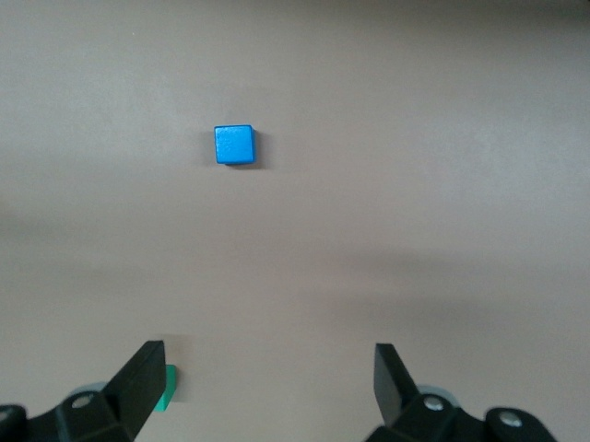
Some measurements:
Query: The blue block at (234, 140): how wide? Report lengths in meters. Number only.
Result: 0.052
